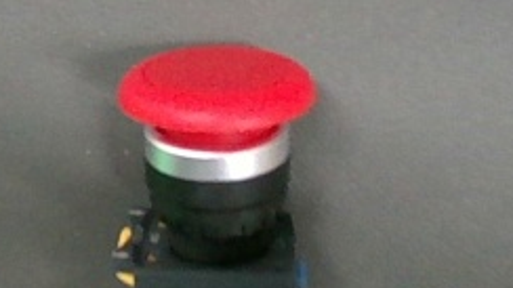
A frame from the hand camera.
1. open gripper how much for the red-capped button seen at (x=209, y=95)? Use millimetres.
About 38mm.
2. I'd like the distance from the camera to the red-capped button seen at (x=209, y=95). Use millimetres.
Close to 154mm.
